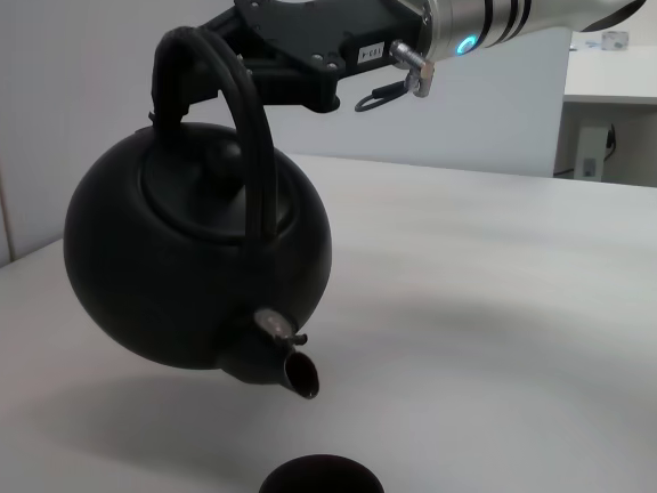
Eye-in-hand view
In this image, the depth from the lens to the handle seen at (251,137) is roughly 27 centimeters.
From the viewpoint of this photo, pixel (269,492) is 27 centimeters away.
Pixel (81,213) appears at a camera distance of 31 centimeters.
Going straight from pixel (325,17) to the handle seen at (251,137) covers 10 centimeters.
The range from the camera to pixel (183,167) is 31 centimeters.
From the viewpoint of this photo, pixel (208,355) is 30 centimeters away.
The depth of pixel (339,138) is 88 centimeters.
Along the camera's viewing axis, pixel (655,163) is 180 centimeters out.
